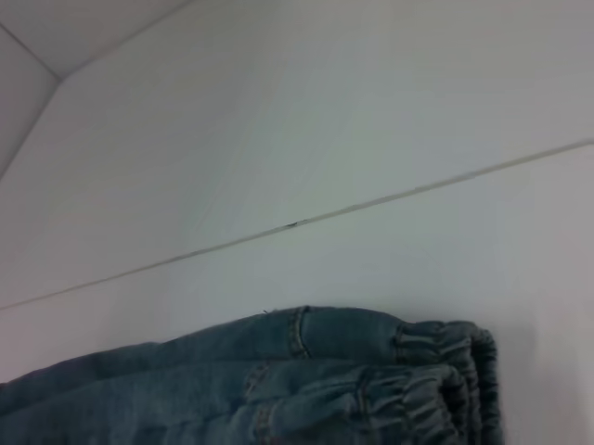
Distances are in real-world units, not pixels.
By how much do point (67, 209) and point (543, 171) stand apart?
62.5 centimetres

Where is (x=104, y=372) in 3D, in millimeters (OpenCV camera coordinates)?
(-164, 123, 469)

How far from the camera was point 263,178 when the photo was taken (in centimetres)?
52.4

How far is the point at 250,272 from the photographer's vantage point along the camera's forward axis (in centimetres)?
45.6

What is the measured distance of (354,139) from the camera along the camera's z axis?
18.78 inches

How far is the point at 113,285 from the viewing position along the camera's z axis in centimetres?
57.9

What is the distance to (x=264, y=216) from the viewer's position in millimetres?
488

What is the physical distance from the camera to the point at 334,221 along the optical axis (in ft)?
1.414

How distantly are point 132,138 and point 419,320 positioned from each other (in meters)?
0.556

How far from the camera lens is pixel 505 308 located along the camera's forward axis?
0.308 meters

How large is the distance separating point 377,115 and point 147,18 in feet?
2.124

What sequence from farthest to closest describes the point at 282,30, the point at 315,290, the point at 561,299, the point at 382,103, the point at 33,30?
1. the point at 33,30
2. the point at 282,30
3. the point at 382,103
4. the point at 315,290
5. the point at 561,299

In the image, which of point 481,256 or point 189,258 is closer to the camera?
point 481,256

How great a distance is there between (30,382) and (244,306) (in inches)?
9.73

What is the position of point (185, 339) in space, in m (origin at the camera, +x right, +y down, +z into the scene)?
(-0.087, 0.086, 0.416)

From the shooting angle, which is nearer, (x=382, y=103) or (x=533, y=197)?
(x=533, y=197)

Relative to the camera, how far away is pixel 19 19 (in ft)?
3.290

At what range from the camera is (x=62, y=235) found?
28.57 inches

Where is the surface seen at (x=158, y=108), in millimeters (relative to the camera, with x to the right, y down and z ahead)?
(-199, -159, 776)

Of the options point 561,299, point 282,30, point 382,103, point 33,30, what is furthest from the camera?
point 33,30

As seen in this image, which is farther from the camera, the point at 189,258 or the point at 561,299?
the point at 189,258

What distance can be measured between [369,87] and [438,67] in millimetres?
66

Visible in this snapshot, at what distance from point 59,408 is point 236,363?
16.4 centimetres
